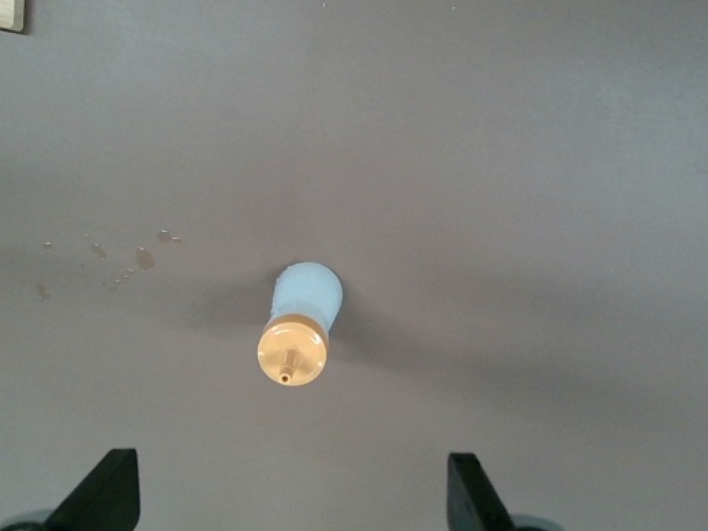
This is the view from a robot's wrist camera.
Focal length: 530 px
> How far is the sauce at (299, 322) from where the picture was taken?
Approximately 40.2 cm.
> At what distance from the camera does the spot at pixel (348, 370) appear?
Somewhere near 57.6 cm.
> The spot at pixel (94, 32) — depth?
Approximately 49.3 cm.
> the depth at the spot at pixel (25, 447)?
59.9 cm or so.
